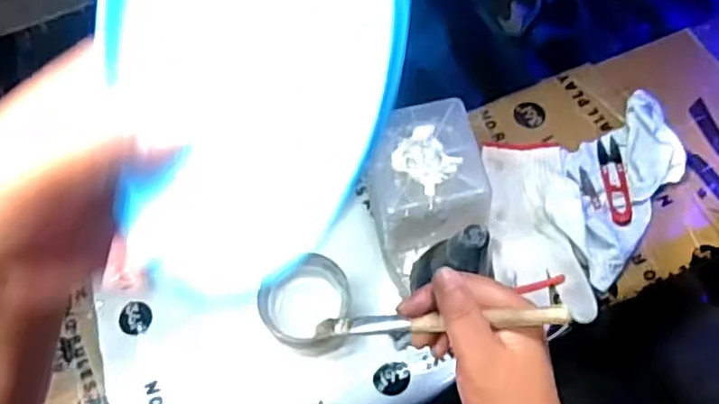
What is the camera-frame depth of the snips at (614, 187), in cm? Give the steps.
Opposite edges: (601, 141), (621, 226)
Physical span across the view ≈ 8.9 cm
Apparent span = sqrt((621 - 601)^2 + (226 - 141)^2) = 87 px
Focal length ≈ 620 px
Distance = focal length * physical span / apparent span = 620 * 8.9 / 87 = 63.4 cm
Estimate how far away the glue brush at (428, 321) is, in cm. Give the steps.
Opposite edges: (315, 329), (570, 315)
Physical span across the view ≈ 15.4 cm
Apparent span = sqrt((570 - 315)^2 + (329 - 315)^2) = 255 px
Distance = focal length * physical span / apparent span = 620 * 15.4 / 255 = 37.4 cm
